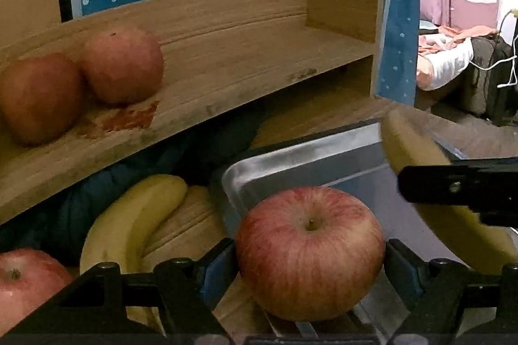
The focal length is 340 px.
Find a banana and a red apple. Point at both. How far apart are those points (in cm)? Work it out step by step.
Banana: pixel (483, 247), depth ≈ 14.1 cm
Red apple: pixel (309, 247), depth ≈ 12.6 cm
Gap across the image ≈ 8.2 cm
Depth gap = 14.1 − 12.6 = 1.5 cm
Straight-line distance = √(gap across the image² + depth gap²) = √(8.2² + 1.5²) = 8.3 cm
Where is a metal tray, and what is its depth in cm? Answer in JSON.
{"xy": [347, 159], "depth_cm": 29.1}
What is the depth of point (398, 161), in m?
0.169
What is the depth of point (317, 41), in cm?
36.7
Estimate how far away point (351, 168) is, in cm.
28.2
